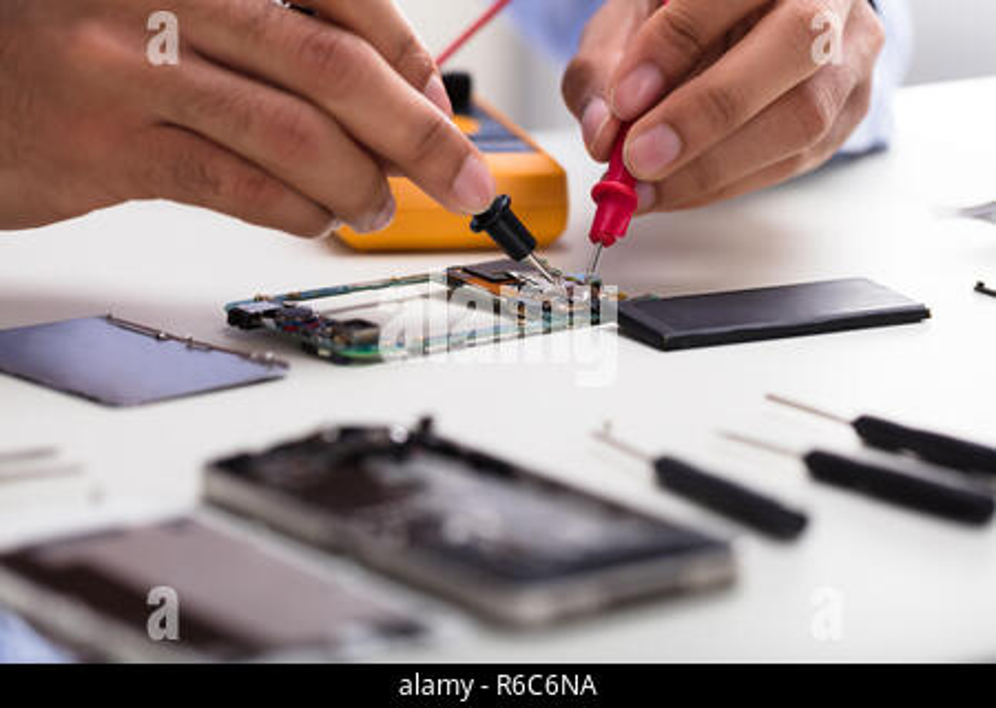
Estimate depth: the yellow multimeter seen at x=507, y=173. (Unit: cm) Roughly 81.9 cm
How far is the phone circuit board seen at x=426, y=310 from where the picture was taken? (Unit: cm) Roughly 71.1 cm
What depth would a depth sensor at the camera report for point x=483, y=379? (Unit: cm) Roughly 63.0 cm
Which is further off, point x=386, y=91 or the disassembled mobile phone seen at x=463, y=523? Point x=386, y=91
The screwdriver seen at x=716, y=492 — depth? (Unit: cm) Roughly 52.8 cm
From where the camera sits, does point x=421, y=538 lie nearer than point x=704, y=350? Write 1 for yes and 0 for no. 1
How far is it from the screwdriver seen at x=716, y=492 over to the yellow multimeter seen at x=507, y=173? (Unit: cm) Roughly 31.6 cm
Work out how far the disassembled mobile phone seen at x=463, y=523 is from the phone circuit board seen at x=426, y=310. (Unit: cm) Roughly 23.3 cm
